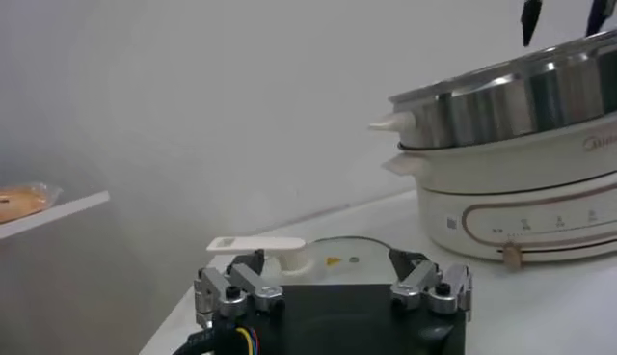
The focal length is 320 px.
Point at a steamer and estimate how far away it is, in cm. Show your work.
Position in the image: (502, 101)
Edge pixels: (490, 66), (543, 261)
Size in pixels = √((543 - 490)² + (261 - 66)²) = 202 px
Physical size ≈ 21.0 cm
Distance = focal length × physical size / size in pixels = 320 × 21.0 / 202 = 33.3 cm
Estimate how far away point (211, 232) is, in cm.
81.5
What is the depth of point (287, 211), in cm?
79.1
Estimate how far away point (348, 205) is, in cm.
78.5
